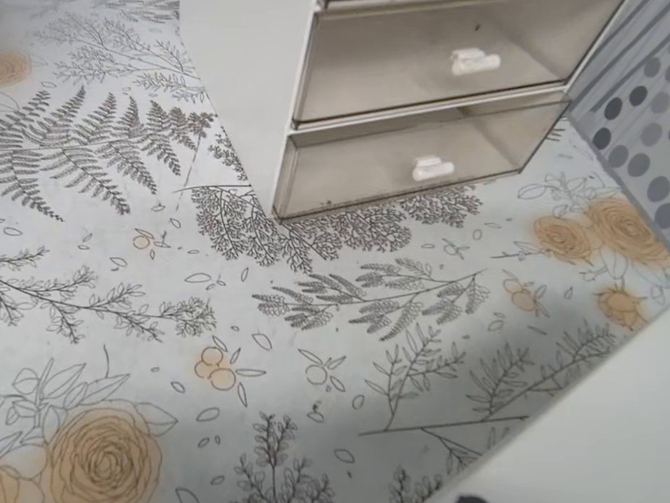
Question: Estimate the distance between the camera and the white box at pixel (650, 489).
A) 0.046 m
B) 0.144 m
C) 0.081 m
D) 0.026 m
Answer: B

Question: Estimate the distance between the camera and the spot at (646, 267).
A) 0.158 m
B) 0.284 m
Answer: B

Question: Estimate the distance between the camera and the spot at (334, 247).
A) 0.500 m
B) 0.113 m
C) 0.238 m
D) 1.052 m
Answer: C

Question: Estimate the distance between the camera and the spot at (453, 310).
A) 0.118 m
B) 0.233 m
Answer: B

